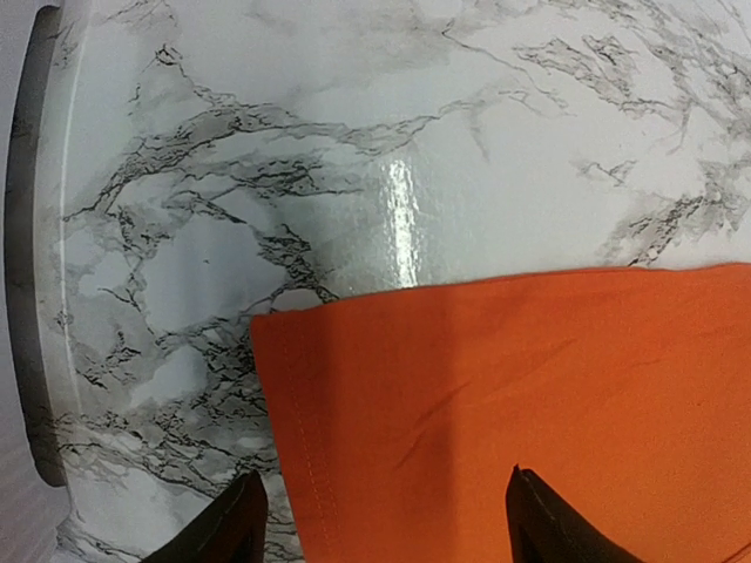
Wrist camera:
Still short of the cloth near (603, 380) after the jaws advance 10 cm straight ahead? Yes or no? No
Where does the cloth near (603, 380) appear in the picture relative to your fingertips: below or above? Above
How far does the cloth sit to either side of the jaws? 9.5 cm right
